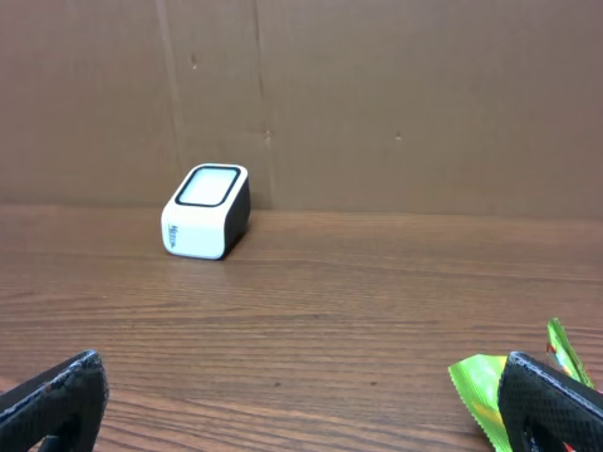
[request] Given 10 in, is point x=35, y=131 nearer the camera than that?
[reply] no
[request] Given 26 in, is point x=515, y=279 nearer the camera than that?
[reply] yes
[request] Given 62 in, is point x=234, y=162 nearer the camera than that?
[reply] yes
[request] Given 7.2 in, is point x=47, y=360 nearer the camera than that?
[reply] no
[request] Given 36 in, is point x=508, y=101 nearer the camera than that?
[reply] yes
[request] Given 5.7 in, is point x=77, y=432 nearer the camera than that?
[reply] yes
